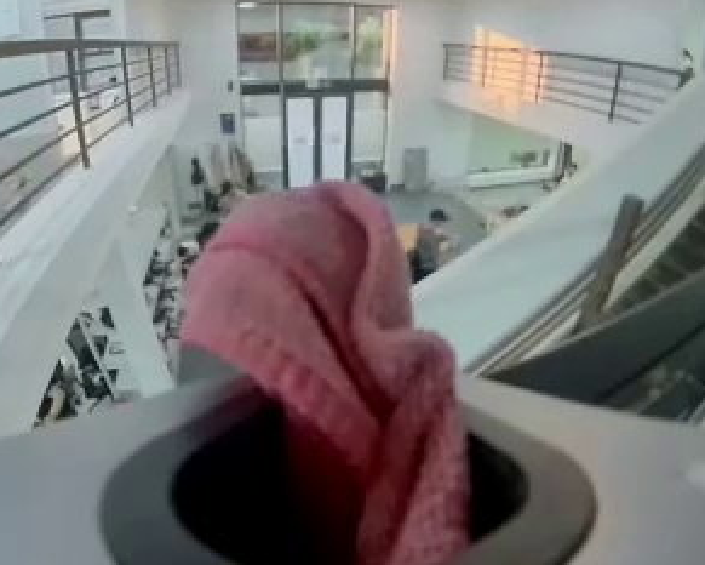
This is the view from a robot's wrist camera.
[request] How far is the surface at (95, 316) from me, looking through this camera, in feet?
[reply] 10.2 ft
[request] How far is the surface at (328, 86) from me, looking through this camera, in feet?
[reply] 23.5 ft
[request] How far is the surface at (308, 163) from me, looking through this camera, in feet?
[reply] 26.7 ft
